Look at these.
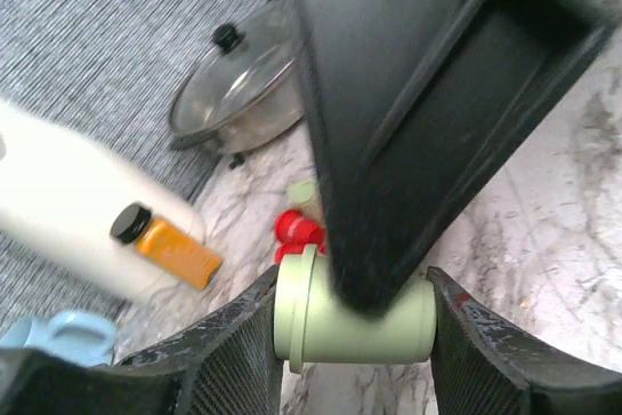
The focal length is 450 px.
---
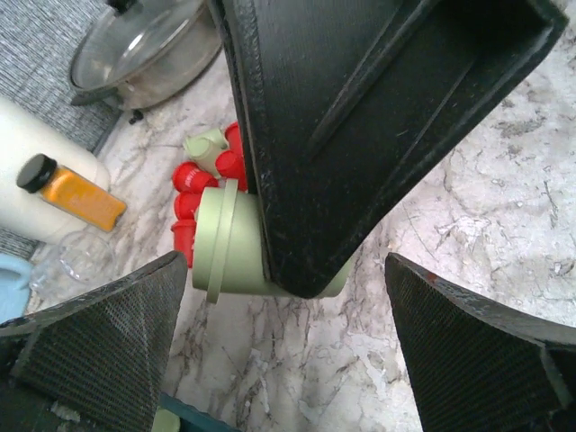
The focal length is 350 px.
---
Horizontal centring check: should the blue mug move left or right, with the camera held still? right
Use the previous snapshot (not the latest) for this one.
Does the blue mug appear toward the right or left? left
